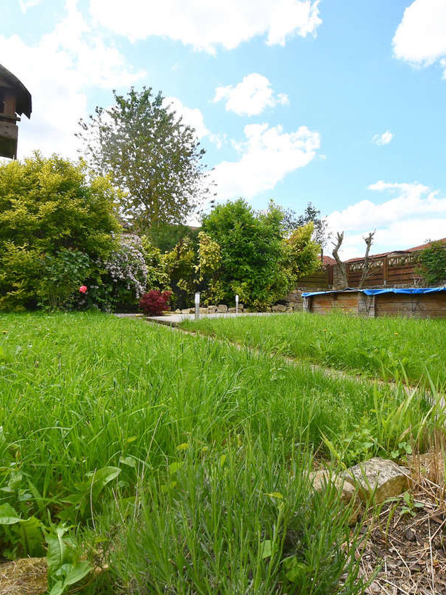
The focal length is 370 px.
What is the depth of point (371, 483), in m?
1.264
